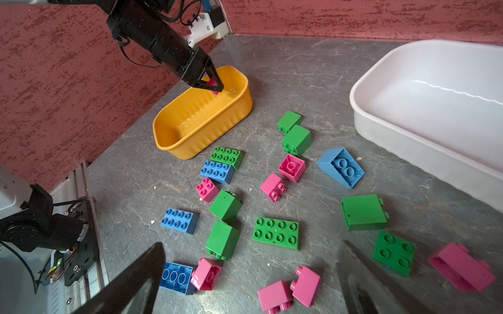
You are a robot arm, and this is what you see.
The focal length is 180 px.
Input: If they were exactly equal in size, which would fill less of the frame: the pink brick at (448, 257) or the small green brick at (224, 155)? Format: JSON
Output: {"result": "the small green brick"}
Input: Pushed sideways the long way to the frame's border, which border does the pink brick at (448, 257) hit, left or right? Format: JSON
Output: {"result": "left"}
Input: Should someone behind the camera, looking the same way, grab the pink brick at (448, 257) with their left or right hand to avoid reaching across their body? Format: JSON
Output: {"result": "right"}
Input: In 'the pink brick at (448, 257) is ___ the camera than the small green brick at (224, 155)', which phrase, closer to or farther from, would make the sentence wrong? Format: JSON
Output: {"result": "farther from"}
